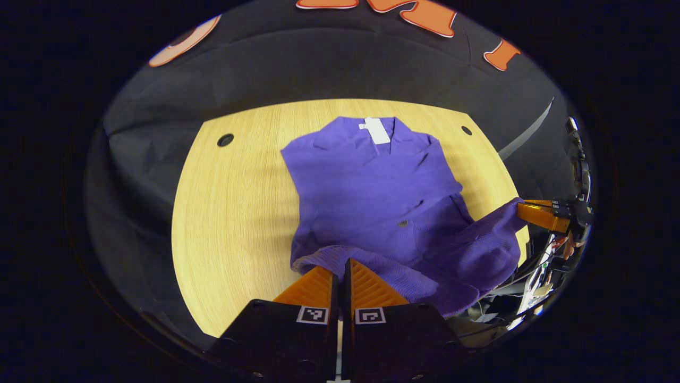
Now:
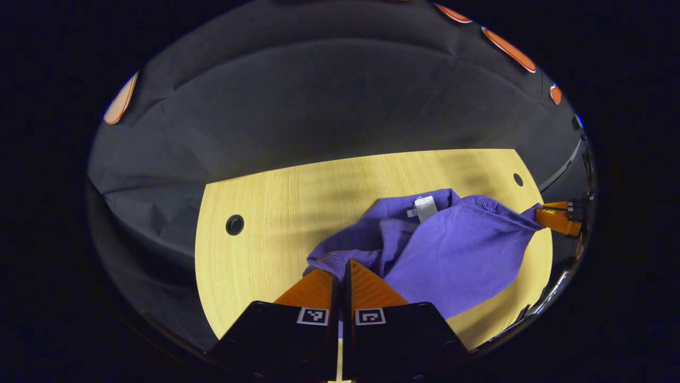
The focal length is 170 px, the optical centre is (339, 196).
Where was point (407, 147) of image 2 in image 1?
[362, 93]
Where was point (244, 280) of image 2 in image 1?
[223, 181]
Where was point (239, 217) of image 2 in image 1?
[230, 135]
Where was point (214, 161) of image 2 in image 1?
[225, 93]
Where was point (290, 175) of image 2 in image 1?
[275, 111]
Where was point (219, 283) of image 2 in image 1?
[199, 190]
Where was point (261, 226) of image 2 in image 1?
[247, 141]
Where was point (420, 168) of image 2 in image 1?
[373, 110]
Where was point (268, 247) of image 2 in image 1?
[250, 154]
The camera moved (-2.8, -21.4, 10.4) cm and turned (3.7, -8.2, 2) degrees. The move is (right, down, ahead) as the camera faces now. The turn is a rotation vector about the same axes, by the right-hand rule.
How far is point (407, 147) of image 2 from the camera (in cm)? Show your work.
Match in image 1: (362, 93)
Lens distortion: too large to triangulate
Depth ~ 34.8 cm
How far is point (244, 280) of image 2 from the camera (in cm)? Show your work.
Match in image 1: (223, 181)
Lens distortion: too large to triangulate
Depth ~ 28.5 cm
